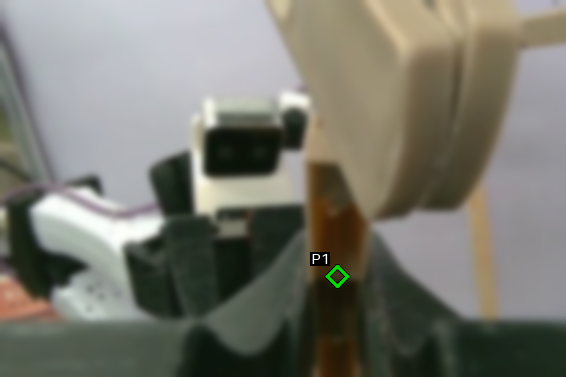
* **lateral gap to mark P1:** Right: 0.001 meters.
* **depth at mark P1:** 0.107 meters.
